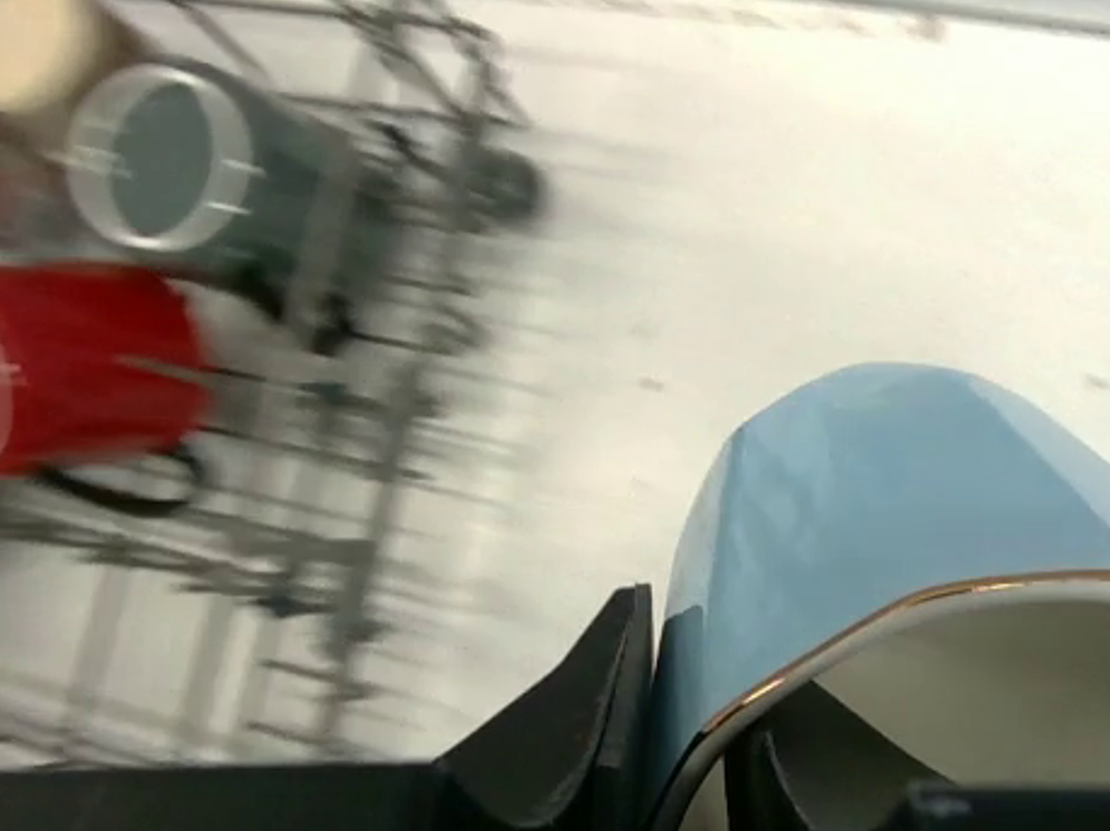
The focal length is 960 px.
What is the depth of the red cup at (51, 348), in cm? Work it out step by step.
True span ~ 7.7 cm
Edge pixels: (48, 266), (56, 466)
Span in pixels = sqrt((56 - 48)**2 + (466 - 266)**2) = 200 px
Distance from the camera = focal length * true span / span in pixels = 960 * 7.7 / 200 = 37.0 cm
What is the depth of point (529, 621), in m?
0.440
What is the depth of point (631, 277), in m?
0.457
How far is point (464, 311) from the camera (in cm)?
46.9
